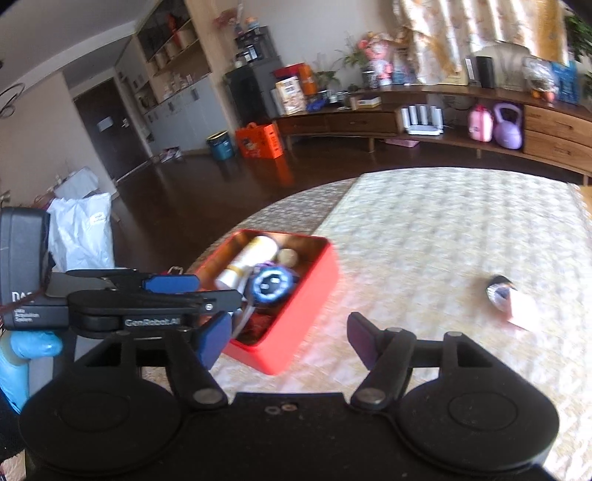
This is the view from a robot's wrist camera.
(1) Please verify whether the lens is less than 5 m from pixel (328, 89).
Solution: Yes
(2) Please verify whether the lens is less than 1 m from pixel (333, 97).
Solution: No
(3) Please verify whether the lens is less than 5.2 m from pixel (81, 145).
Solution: Yes
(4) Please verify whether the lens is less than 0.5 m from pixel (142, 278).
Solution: Yes
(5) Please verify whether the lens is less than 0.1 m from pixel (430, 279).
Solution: No
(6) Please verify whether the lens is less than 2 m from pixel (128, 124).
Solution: No
